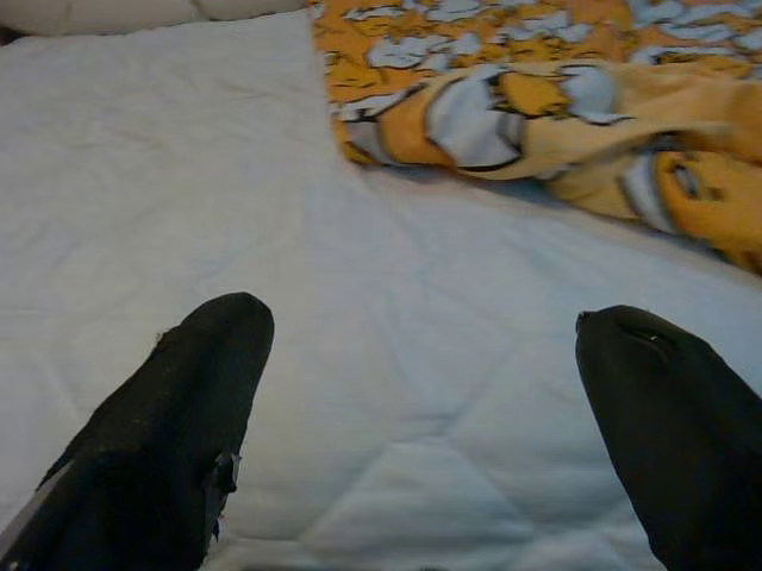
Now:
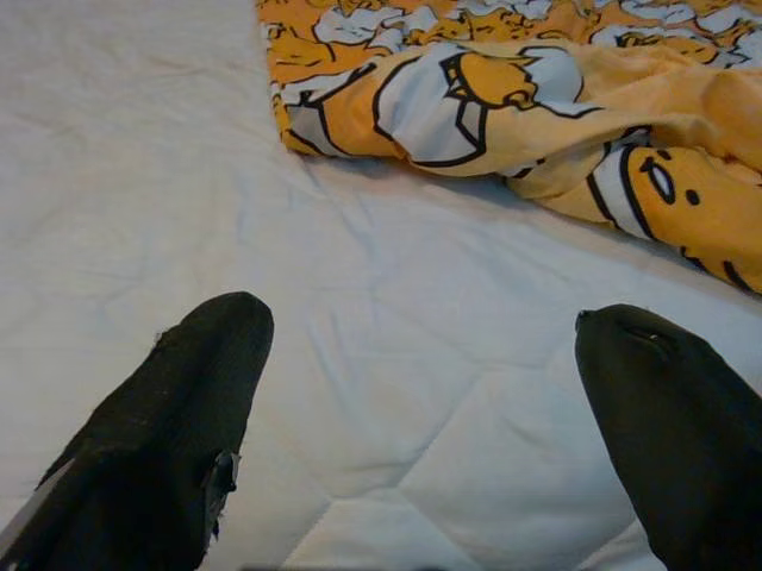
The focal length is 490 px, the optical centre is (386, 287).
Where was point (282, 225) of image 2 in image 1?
[343, 222]
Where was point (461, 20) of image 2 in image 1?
[503, 45]
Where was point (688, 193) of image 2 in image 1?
[712, 191]
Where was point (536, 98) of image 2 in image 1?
[571, 109]
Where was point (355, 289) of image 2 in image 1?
[407, 274]
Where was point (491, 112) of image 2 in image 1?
[529, 122]
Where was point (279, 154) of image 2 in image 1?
[338, 163]
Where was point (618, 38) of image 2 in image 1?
[654, 57]
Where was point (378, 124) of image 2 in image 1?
[427, 135]
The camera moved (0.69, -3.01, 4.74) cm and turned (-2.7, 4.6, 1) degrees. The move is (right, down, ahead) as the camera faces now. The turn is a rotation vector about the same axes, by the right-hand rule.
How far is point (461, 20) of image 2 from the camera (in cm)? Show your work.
In image 1: (503, 45)
Lens distortion: small
With the camera's turn undone = (503, 45) rotated by (2.7, -4.6, -1) degrees = (460, 18)
Parallax in y = 18 - 20 = -2 px, too small to triangulate
Estimated depth ≈ 70.3 cm
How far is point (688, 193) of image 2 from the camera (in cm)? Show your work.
In image 1: (712, 191)
Lens distortion: small
With the camera's turn undone = (712, 191) rotated by (2.7, -4.6, -1) degrees = (659, 167)
Parallax in x = 659 - 688 = -29 px
Pixels from centre = 659 - 386 = 273 px
Depth = (focal length × move right - pixels from centre × move ahead) / parallax = (490 × 0.69 - 273 × 4.74) / (-29) = (338.1 - 1294.02) / (-29) = -955.92 / (-29) = 33.0 cm
